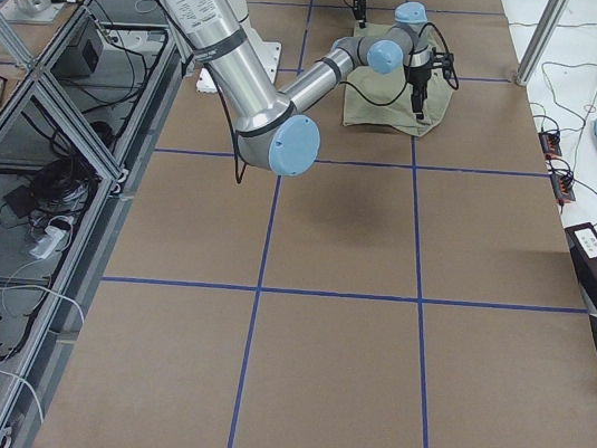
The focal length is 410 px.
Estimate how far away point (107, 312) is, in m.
0.993
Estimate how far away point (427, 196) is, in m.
1.184
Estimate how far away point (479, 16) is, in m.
1.677
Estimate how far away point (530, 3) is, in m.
1.917
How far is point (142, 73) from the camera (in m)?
2.485
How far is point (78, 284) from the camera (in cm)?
187.3
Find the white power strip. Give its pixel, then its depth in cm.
(46, 245), 185.9 cm
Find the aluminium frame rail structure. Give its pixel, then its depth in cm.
(65, 129), 175.4 cm
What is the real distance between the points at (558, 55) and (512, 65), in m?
0.350
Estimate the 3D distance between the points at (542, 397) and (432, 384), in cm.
23.6
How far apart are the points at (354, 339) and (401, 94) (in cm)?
61.3
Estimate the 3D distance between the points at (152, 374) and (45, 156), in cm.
177.3
